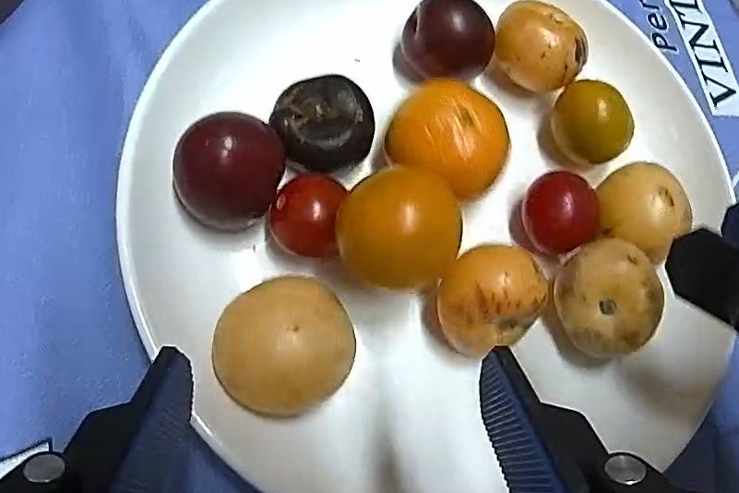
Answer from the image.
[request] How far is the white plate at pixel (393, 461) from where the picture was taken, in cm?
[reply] 18.7 cm or so.
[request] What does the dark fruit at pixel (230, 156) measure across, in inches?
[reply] Close to 1.5 in.
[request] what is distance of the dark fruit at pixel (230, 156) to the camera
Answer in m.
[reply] It's 0.181 m away.
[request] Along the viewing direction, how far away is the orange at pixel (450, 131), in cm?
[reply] 19.3 cm.
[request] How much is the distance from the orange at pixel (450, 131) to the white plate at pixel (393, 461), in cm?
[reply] roughly 11.8 cm
